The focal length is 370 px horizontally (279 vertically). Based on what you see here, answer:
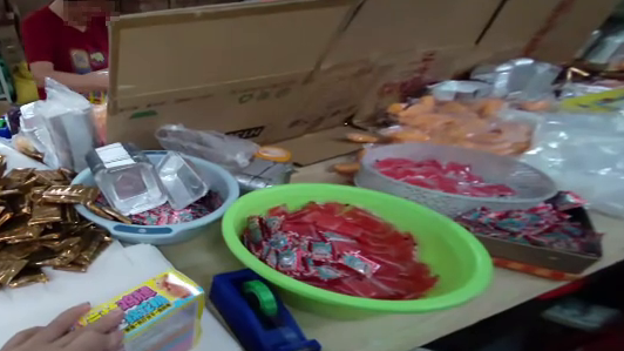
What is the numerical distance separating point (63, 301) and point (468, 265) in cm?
50.2

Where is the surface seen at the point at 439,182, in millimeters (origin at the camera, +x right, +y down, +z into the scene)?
(190, 21, 812)

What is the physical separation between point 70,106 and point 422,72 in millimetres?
916

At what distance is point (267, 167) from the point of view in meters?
0.736

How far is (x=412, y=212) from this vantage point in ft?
2.242

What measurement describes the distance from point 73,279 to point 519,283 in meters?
0.628

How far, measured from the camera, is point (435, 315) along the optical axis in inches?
23.45

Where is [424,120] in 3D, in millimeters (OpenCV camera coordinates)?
(232, -169, 1152)

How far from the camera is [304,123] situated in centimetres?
103.7

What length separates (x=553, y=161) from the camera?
1015mm

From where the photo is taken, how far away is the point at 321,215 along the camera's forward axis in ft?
2.176

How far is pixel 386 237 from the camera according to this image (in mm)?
686

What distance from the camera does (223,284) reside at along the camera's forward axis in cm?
46.1

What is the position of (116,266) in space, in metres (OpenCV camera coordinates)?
(-0.254, 0.174, 0.471)

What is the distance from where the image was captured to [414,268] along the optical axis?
62.8cm

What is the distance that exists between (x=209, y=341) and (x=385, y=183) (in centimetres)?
44.4

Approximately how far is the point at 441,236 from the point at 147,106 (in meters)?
0.500
